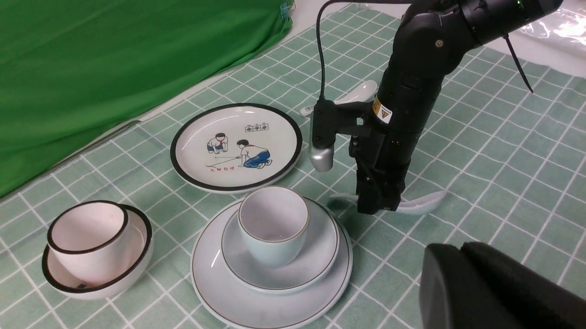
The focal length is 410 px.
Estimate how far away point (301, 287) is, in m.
0.44
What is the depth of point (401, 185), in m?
0.45
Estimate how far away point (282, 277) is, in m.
0.45
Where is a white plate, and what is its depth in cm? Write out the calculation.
Location: (247, 130)
Endpoints: (170, 151), (301, 145)
Size in the image = √((301 − 170)² + (151 − 145)²) = 131 px
Actual size ≈ 18.5 cm
Distance from the camera = focal length × actual size / size in the image = 410 × 18.5 / 131 = 57.9 cm
